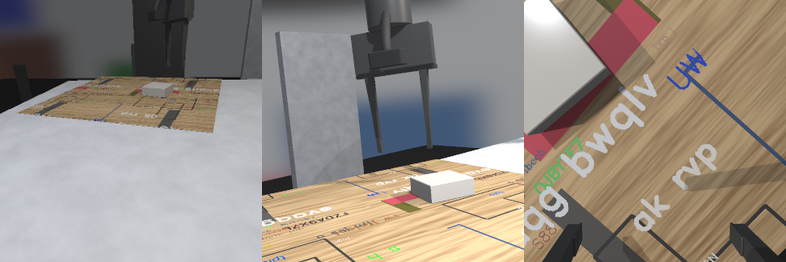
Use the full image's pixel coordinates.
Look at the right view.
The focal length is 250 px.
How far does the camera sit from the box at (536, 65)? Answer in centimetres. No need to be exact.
15 centimetres

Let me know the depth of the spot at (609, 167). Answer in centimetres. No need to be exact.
18 centimetres

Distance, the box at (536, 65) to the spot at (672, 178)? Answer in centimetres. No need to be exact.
11 centimetres

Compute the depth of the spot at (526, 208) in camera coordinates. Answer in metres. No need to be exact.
0.18 metres

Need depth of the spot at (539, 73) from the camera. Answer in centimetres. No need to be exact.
15 centimetres

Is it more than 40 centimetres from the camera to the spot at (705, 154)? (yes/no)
no

